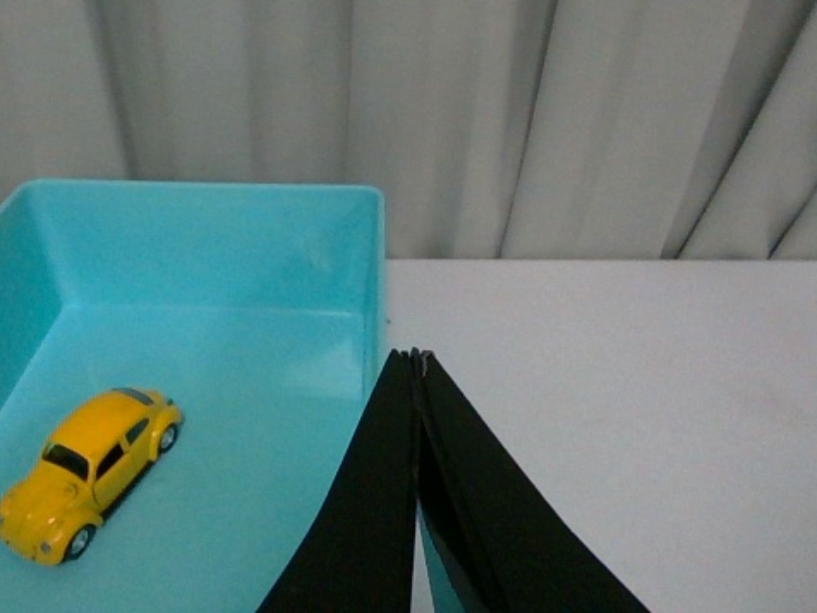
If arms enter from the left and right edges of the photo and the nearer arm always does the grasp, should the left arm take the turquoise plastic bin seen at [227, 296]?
yes

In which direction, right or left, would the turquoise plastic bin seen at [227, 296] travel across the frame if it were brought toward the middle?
right

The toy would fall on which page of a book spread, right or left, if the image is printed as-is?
left

